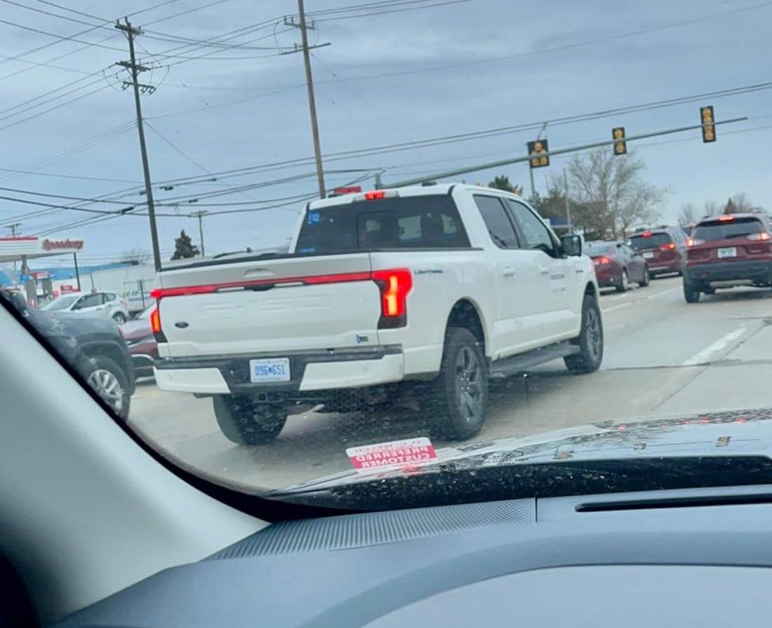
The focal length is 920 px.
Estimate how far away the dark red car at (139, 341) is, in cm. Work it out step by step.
Opposite edges: (139, 312), (143, 377)
Physical span ~ 31.9 cm
Span in the image = sqrt((143 - 139)**2 + (377 - 312)**2) = 65 px
Depth = focal length * physical span / span in the image = 920 * 31.9 / 65 = 451.5 cm
